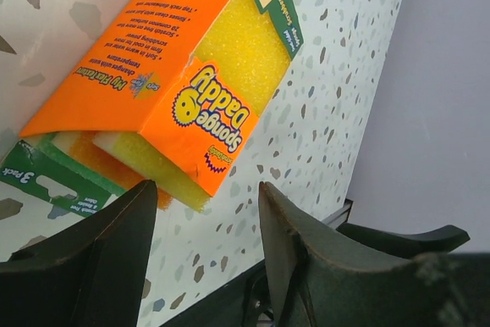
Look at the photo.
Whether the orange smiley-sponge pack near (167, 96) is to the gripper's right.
no
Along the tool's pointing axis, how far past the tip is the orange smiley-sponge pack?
1.8 cm
